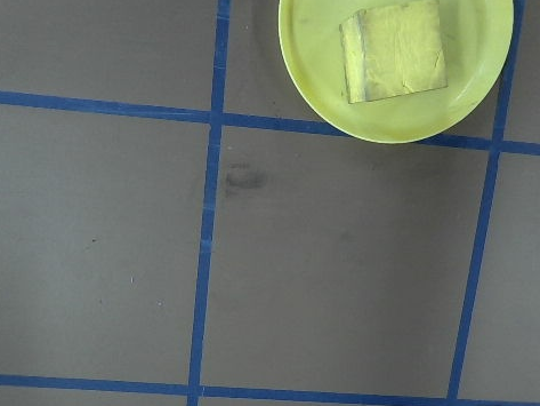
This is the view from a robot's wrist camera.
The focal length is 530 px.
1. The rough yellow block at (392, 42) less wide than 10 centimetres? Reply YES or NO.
YES
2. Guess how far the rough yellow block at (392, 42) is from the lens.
It's 365 millimetres away.
